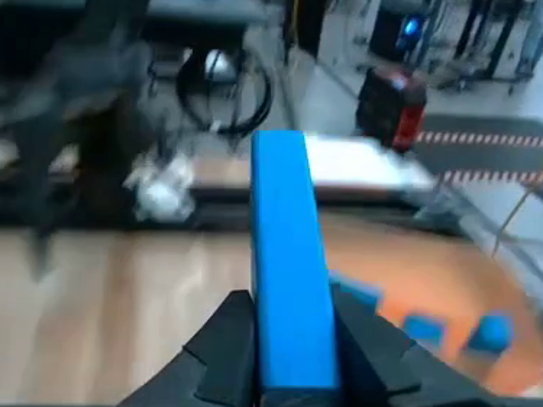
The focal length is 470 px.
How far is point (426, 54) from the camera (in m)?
4.281
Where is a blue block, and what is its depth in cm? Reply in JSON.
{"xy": [300, 378], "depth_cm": 8.0}
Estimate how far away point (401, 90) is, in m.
2.631
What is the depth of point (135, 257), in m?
0.440
